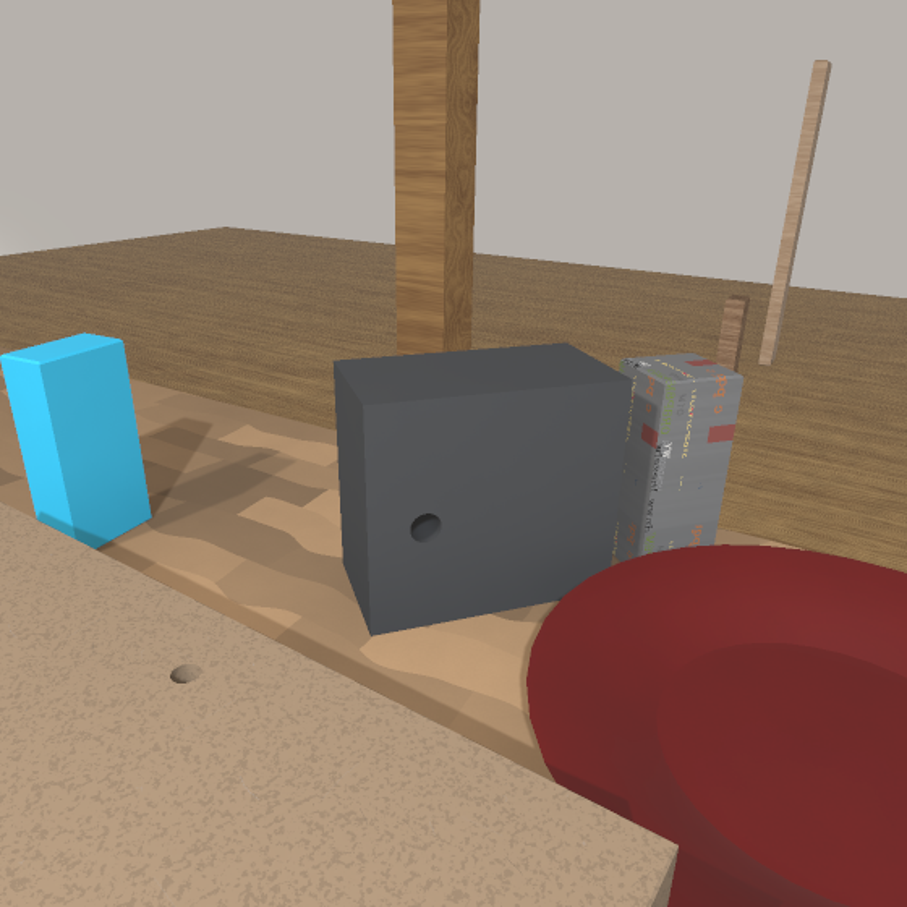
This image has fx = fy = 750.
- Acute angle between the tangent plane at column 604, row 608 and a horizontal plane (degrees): 23
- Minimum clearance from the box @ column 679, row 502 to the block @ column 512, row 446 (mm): 13
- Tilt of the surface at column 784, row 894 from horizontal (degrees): 27
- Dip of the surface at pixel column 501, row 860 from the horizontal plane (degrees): 0
